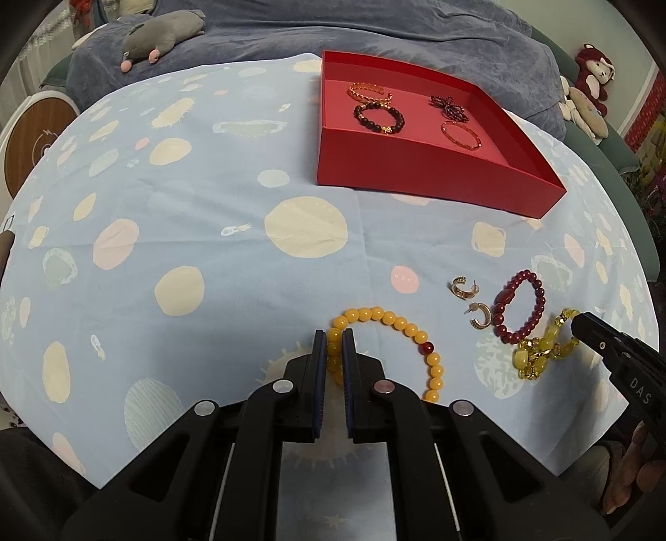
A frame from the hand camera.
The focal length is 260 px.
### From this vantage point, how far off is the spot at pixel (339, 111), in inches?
About 10 in

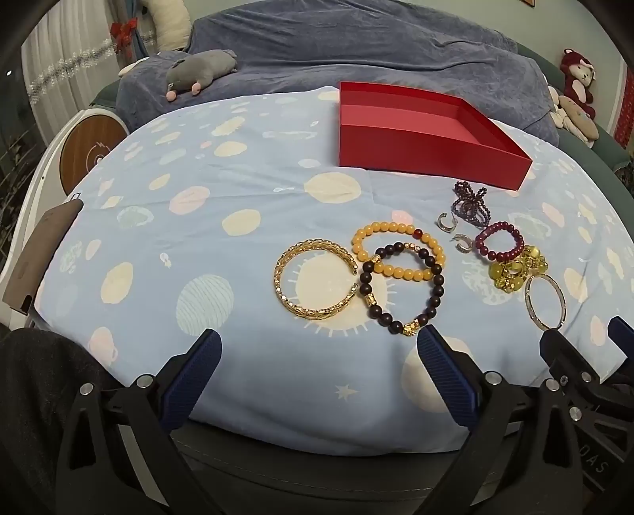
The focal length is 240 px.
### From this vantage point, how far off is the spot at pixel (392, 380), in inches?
About 5 in

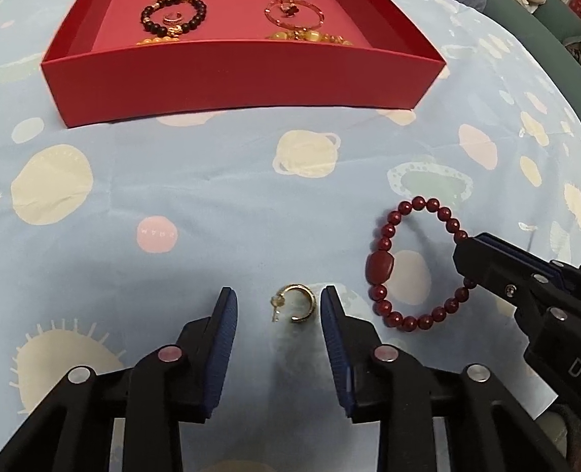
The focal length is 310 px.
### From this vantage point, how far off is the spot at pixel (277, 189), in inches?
About 6 in

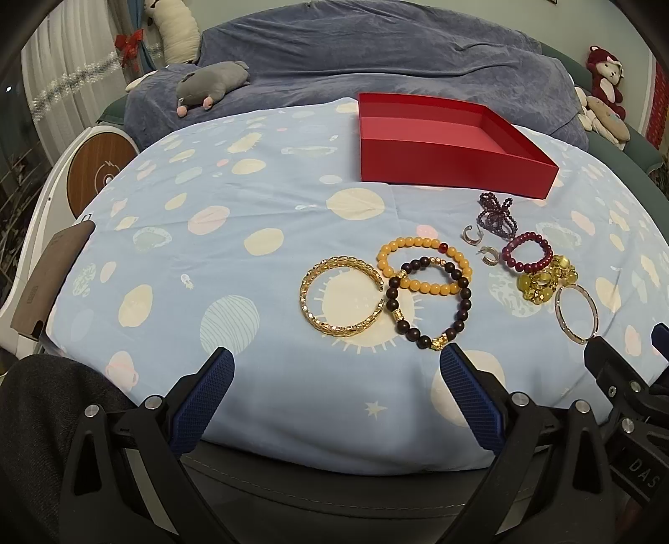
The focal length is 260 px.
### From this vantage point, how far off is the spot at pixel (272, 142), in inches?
About 14 in

